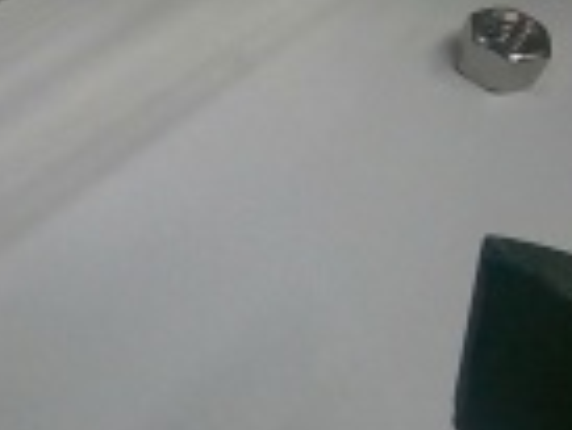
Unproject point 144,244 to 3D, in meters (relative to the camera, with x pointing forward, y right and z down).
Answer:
(0.206, -0.032, 0.007)

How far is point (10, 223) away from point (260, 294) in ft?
0.192

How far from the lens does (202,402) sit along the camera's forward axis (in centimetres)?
18.4

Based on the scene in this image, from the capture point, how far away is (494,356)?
0.097 metres

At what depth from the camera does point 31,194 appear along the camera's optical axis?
0.676 feet

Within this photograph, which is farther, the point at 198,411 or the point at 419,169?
the point at 419,169

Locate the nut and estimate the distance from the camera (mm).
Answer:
(503, 48), 265 mm

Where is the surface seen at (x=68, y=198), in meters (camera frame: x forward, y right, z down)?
(0.208, -0.051, -0.004)

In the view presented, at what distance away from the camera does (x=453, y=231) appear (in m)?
0.233

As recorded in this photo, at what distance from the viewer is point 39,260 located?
19.5cm

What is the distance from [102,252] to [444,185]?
0.090 m

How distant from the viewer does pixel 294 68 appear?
0.257 meters

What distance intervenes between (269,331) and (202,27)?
0.329 ft

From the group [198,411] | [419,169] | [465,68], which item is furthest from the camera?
[465,68]

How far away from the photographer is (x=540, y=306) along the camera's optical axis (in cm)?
9.1

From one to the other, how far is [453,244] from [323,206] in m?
0.031

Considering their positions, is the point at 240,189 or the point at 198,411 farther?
the point at 240,189

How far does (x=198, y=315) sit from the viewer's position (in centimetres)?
19.8
